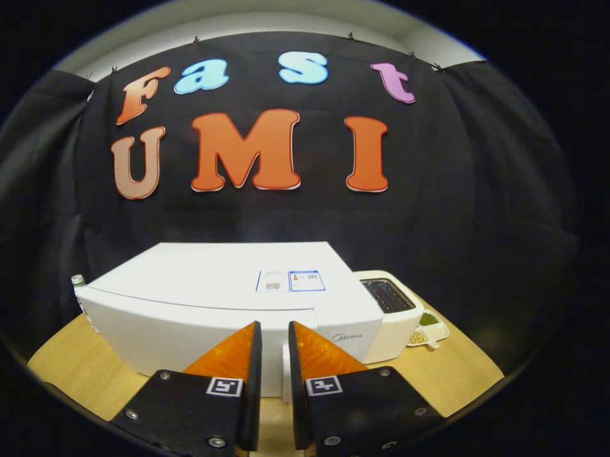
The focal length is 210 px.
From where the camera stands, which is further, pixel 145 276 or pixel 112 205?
pixel 112 205

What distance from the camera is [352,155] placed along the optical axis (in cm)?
61.7

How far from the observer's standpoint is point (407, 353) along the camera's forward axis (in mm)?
340

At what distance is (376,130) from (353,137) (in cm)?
9.4

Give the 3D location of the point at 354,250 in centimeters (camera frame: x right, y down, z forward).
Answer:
(17.1, 8.4, 69.9)

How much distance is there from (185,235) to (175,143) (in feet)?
1.232

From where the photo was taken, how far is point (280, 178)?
0.619m

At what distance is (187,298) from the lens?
17.9cm

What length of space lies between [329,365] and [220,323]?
110mm

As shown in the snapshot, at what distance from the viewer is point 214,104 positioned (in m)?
0.535

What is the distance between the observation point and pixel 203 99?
1.723 feet

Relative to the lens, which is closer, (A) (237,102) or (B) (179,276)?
(B) (179,276)

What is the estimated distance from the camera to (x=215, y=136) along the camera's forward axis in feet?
1.853

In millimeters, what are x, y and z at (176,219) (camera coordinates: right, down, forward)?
(-440, -42, 628)

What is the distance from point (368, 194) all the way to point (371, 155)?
0.485ft

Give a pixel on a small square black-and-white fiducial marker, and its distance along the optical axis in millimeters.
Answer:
[224,386], 58 millimeters

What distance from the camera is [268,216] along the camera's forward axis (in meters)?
0.648

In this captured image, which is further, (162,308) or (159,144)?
(159,144)
